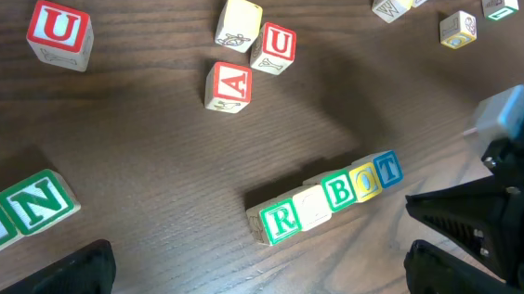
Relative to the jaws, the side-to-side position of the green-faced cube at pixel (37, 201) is 12.7 cm to the left.
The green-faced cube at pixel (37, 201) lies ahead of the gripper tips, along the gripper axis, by 7.2 cm.
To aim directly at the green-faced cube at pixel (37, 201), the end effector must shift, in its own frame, down.
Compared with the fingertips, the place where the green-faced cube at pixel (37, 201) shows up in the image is higher.
